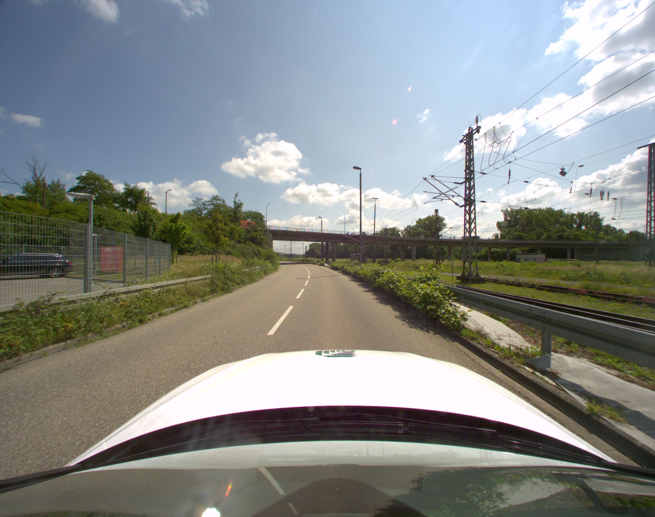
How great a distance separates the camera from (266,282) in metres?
16.3

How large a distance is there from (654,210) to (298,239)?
5785 centimetres

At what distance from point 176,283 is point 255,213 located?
227 feet

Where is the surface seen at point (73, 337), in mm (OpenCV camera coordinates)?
(-4890, 1505, 4633)

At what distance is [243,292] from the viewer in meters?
11.5

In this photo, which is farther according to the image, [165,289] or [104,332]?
[165,289]

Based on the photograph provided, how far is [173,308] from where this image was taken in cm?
737

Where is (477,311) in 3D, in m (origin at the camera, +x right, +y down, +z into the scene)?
(3.37, 1.25, 5.69)

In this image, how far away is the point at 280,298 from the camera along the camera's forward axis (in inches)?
373

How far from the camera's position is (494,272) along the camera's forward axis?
25.6 metres

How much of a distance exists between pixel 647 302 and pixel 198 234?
4502 cm

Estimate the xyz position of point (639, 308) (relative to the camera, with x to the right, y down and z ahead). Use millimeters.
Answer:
(10611, 1762, 8471)

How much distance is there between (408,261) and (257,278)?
5364 centimetres

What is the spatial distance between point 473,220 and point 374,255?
27076mm

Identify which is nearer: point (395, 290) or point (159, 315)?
point (159, 315)

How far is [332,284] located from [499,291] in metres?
8.98

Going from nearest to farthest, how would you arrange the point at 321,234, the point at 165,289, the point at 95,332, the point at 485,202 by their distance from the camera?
the point at 95,332, the point at 165,289, the point at 485,202, the point at 321,234

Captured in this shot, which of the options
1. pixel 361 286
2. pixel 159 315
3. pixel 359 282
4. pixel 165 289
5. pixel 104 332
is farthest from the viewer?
pixel 359 282

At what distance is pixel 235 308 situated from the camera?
7572 mm

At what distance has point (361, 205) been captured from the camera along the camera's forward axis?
23657mm

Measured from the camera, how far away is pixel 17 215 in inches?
1039

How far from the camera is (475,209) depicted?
1710cm
